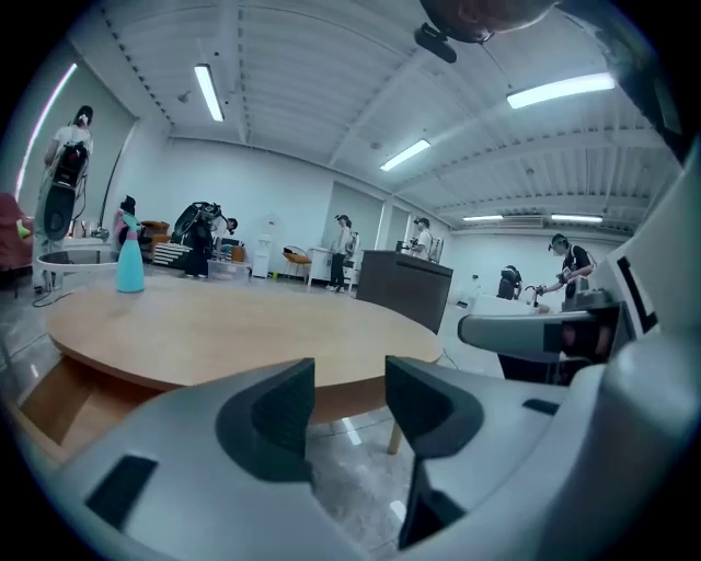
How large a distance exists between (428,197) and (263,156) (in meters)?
4.11

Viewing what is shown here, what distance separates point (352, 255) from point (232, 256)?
214.8cm

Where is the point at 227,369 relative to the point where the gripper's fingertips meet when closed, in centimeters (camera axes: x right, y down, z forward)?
(-15.8, 5.7, 4.8)

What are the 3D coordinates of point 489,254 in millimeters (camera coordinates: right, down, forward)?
(4120, -728, 4078)

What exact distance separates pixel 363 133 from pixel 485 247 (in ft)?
15.03

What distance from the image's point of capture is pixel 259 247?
2793mm

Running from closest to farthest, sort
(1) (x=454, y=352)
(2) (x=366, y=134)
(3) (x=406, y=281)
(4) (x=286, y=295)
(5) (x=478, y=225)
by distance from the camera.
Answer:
(4) (x=286, y=295) < (3) (x=406, y=281) < (1) (x=454, y=352) < (2) (x=366, y=134) < (5) (x=478, y=225)

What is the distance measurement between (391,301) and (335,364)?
3.133 feet

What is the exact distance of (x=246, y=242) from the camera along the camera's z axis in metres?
2.89

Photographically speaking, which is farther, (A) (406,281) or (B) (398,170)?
(B) (398,170)

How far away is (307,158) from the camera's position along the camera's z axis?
9.552 feet

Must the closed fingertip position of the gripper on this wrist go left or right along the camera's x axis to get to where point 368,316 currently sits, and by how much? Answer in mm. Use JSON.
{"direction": "right", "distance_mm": 47}

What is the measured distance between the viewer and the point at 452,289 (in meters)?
4.82

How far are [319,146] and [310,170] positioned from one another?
56.6cm

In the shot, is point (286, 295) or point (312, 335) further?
point (286, 295)

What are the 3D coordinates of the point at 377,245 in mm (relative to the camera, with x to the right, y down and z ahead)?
(684, -867, 4237)

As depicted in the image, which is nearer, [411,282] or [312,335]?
[312,335]

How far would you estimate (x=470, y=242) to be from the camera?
15.027 ft

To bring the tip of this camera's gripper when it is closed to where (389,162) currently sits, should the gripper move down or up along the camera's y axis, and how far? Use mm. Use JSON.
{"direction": "up", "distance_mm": 2061}

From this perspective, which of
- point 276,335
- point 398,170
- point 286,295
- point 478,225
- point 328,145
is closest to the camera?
point 276,335

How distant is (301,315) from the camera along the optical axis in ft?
1.32

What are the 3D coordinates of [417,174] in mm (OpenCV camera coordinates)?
(1450, -2272, 3105)

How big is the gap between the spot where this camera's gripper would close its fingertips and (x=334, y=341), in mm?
207

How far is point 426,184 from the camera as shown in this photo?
11.056 feet

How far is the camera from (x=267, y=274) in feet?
10.27

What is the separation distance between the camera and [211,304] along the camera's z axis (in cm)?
32.0

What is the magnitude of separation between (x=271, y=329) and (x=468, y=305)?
5675mm
